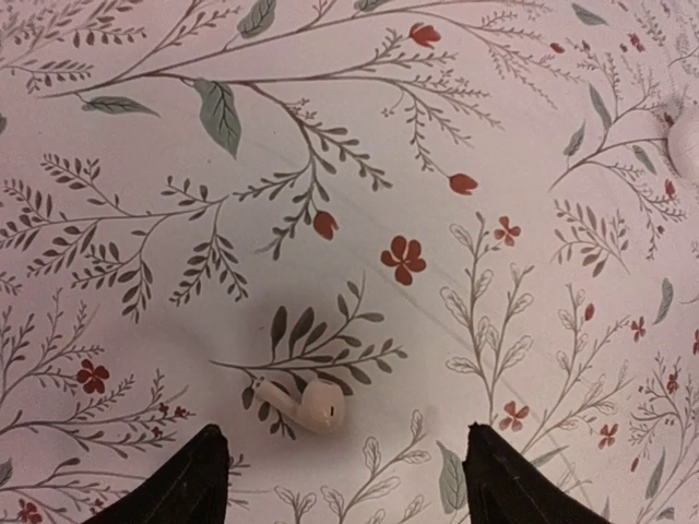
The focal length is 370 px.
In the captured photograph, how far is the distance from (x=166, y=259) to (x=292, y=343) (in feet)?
0.18

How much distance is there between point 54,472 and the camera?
0.11 meters

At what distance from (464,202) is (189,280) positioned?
107mm

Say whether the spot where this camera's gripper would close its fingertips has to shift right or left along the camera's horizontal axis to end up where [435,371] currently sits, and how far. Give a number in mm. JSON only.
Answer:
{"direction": "right", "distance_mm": 32}

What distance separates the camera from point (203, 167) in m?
0.13

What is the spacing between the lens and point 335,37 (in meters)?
0.14

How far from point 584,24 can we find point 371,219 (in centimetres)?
19.2

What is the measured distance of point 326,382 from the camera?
0.12 m

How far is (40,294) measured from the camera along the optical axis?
116 millimetres

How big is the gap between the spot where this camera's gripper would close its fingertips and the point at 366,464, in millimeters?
39

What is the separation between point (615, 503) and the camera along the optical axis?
0.13 m

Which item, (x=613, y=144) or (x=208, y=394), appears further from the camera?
(x=613, y=144)

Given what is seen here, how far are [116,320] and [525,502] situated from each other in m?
0.14

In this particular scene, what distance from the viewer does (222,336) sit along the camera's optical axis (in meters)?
0.12

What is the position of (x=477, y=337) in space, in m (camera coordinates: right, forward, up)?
(0.050, 0.134, -0.031)

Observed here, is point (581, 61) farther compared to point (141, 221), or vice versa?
point (581, 61)

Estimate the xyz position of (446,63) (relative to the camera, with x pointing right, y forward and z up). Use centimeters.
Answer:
(4.5, 14.8, 8.7)

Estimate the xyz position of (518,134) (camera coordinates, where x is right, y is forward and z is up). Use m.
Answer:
(0.076, 0.147, 0.054)

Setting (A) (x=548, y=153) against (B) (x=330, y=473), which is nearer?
(B) (x=330, y=473)

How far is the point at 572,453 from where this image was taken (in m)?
0.13

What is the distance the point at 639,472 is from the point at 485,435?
153 millimetres

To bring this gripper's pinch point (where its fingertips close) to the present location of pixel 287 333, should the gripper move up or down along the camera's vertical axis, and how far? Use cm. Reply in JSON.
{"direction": "up", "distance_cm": 2.5}

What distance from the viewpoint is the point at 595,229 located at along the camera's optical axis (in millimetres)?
147

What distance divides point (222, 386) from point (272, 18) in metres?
0.15

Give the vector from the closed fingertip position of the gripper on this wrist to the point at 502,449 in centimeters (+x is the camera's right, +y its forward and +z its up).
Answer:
(3.7, -1.8, 0.6)
